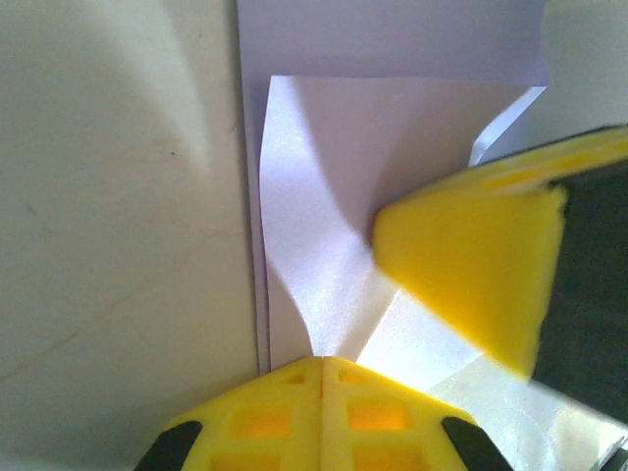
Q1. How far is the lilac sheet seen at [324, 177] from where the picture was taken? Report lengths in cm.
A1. Approx. 7.9 centimeters

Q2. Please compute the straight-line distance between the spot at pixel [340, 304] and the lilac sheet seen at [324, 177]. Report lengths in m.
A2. Approx. 0.032 meters

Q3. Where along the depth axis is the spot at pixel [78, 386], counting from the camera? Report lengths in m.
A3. Approx. 0.061 meters

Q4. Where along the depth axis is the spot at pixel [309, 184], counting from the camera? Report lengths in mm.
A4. Approx. 78 millimeters

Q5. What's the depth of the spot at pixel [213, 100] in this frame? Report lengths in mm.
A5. Approx. 62 millimeters

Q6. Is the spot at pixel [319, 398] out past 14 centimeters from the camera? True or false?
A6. False

